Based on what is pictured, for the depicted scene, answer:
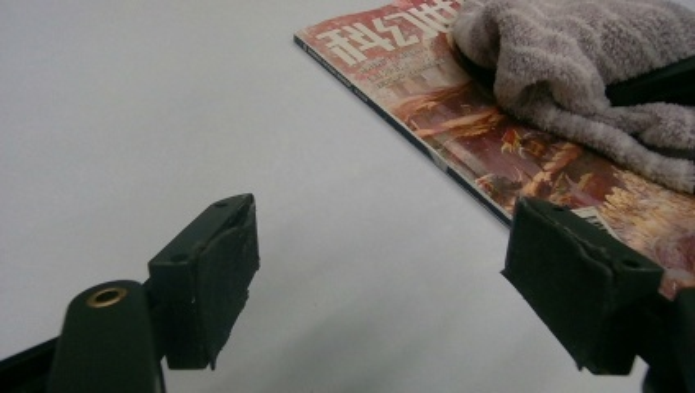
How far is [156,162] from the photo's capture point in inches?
6.64

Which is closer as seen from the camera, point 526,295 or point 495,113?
point 526,295

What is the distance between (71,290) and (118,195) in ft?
0.145

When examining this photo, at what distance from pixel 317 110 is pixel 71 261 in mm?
134

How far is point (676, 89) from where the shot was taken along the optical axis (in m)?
0.178

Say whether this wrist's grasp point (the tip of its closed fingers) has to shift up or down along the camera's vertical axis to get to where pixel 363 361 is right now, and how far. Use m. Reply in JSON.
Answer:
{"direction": "down", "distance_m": 0.049}

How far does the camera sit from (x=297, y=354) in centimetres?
12.2

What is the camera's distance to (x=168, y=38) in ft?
0.773

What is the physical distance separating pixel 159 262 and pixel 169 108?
0.155m

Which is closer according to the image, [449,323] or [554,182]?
[449,323]

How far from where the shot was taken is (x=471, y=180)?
173mm

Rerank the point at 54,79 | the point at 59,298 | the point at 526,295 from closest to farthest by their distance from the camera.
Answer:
the point at 526,295 → the point at 59,298 → the point at 54,79

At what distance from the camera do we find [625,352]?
2.64 inches

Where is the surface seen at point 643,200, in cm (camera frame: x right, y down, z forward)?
(14.7, 0.2, 17.5)

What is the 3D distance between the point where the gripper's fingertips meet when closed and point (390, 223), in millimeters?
48

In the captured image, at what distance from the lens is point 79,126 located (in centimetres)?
17.8

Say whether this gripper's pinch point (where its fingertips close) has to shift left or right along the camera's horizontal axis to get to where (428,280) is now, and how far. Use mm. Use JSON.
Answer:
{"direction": "right", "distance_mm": 23}

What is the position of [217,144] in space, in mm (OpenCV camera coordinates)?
(-66, -26, 179)

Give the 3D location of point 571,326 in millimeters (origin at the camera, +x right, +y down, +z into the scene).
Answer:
(47, 27, 74)

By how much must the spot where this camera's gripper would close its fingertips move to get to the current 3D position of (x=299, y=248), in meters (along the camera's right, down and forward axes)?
(-0.030, 0.014, 0.035)

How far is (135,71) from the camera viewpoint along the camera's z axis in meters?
0.210

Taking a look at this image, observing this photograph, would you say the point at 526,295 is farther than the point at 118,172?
No

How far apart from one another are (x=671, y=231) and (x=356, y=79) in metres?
0.177

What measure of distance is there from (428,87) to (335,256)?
0.127 meters

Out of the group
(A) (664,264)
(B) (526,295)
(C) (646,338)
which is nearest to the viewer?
(C) (646,338)

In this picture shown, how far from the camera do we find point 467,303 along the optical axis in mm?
140

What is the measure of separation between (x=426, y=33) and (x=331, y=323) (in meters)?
0.218
